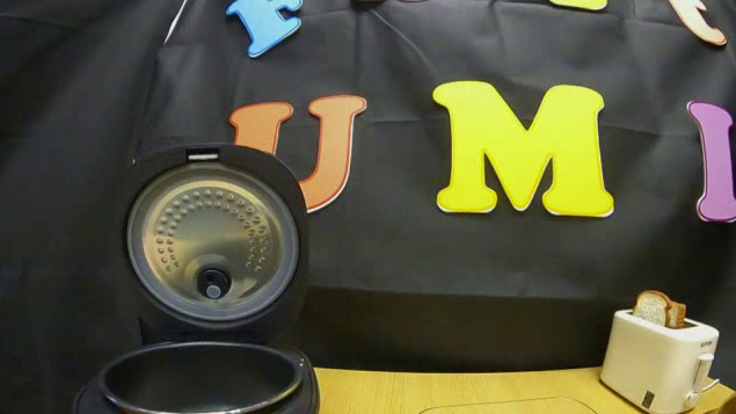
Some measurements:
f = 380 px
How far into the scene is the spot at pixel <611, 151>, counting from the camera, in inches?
22.4
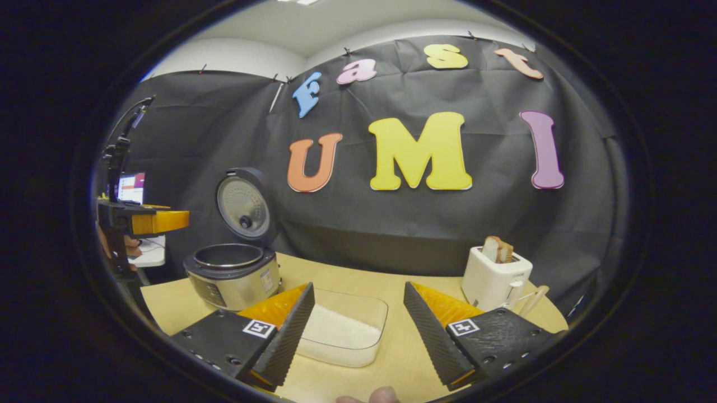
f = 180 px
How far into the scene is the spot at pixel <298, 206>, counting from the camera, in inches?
37.8
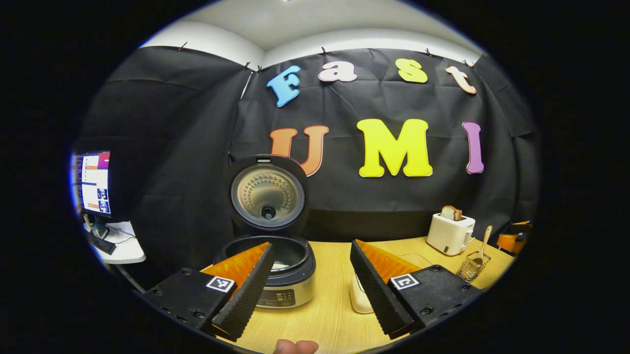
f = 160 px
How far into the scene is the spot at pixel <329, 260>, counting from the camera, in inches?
19.8
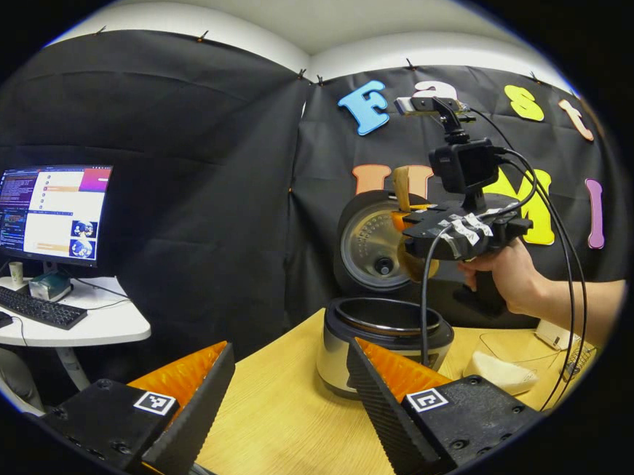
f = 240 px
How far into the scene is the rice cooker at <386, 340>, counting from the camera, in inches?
10.6
